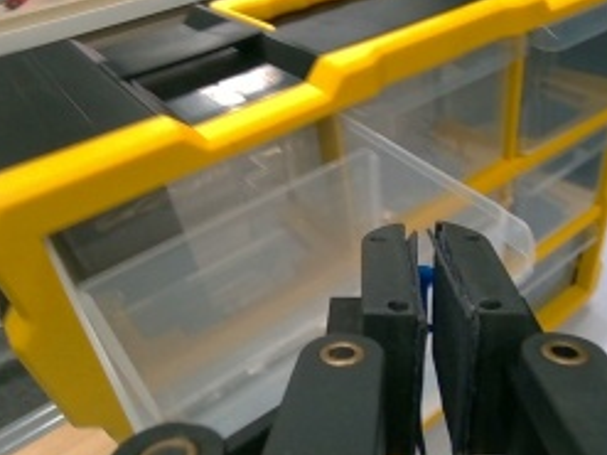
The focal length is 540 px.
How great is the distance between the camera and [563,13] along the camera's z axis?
0.27 metres

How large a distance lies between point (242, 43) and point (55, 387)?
165mm

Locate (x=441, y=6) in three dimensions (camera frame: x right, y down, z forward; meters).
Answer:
(0.066, -0.105, 0.250)

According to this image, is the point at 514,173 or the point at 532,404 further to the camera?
the point at 514,173

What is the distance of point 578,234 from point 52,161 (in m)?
0.38

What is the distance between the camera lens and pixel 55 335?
0.19 meters

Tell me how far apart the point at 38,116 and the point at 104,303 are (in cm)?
8.4

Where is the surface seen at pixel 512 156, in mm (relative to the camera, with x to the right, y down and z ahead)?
(128, -44, 315)

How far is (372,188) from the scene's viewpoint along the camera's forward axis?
213 millimetres

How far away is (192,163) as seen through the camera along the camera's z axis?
193 mm

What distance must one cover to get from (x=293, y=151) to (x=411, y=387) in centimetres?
17.3

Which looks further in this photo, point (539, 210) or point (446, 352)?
point (539, 210)

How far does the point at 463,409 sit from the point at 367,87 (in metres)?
0.16

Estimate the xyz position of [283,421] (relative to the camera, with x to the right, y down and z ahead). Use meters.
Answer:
(-0.002, 0.022, 0.060)

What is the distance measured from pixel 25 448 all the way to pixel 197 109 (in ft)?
1.39

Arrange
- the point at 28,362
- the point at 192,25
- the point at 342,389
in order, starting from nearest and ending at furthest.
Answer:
the point at 342,389 < the point at 28,362 < the point at 192,25

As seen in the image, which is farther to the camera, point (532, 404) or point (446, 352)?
point (446, 352)

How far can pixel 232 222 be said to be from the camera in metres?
0.19

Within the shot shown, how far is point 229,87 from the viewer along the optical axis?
0.23 m

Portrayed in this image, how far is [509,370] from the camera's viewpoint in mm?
75

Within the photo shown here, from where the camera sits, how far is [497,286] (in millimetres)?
83

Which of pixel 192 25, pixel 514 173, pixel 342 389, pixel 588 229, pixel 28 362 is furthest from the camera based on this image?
pixel 588 229

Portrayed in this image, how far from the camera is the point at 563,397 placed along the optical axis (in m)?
0.06
